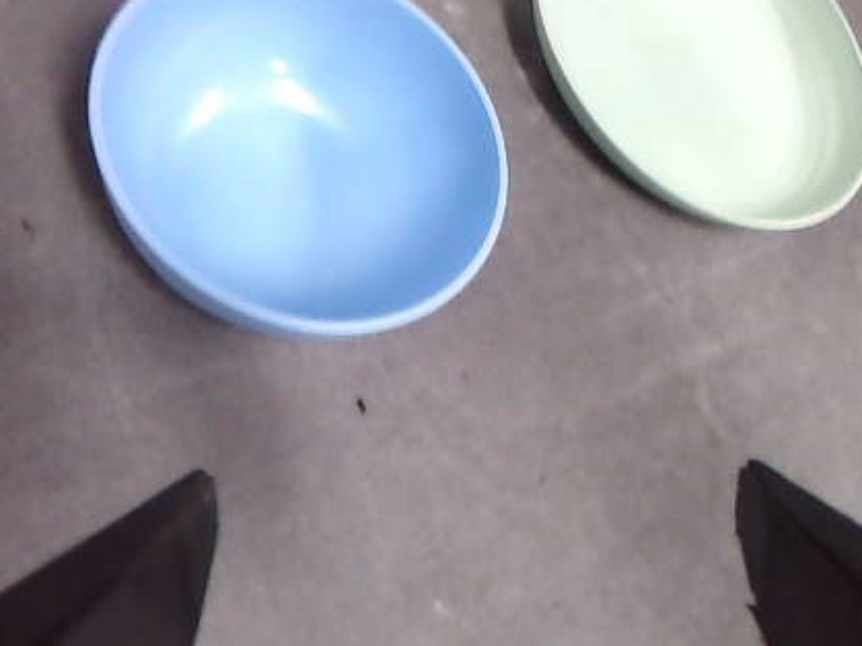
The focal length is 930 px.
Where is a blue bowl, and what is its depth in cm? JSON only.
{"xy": [297, 136], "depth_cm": 34.9}
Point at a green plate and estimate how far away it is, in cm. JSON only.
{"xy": [702, 40], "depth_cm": 48.6}
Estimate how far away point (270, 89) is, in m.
0.346
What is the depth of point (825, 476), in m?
0.414
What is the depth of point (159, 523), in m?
0.104
